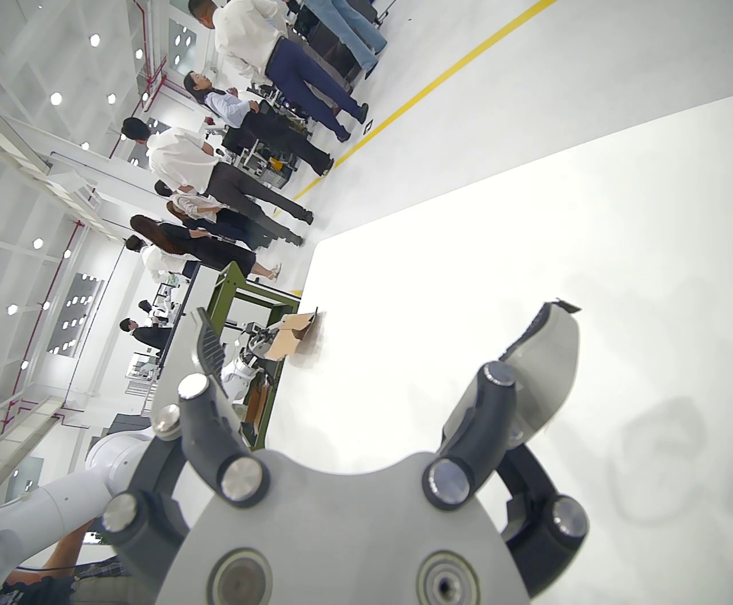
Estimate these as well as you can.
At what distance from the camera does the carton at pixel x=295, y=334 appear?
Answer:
0.64 metres
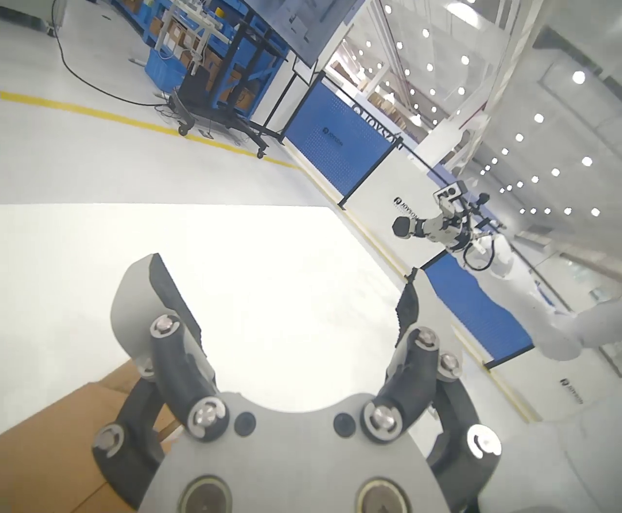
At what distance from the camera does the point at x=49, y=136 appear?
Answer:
1.04 metres
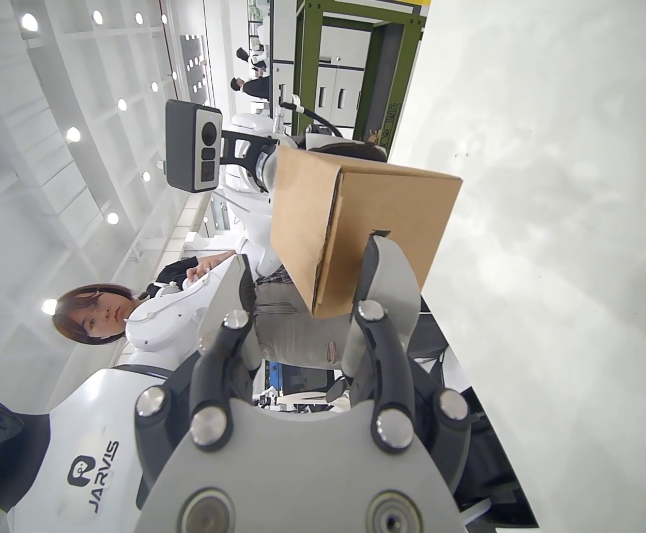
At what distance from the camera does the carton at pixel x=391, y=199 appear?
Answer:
0.12 metres
